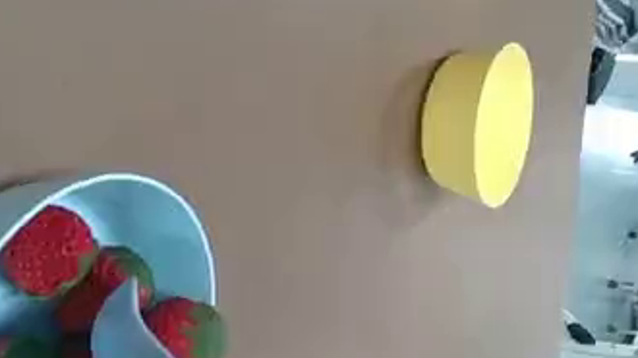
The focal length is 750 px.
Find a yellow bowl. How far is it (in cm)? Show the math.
Location: (480, 97)
Edge pixels: (477, 55), (477, 200)
Size in the image = 200 − 55 = 145 px
Real size ≈ 9.9 cm
Depth = focal length × real size ÷ size in the image = 750 × 9.9 ÷ 145 = 51.2 cm
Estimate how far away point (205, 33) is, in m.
0.337
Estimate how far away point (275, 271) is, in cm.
41.5
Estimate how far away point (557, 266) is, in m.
0.917
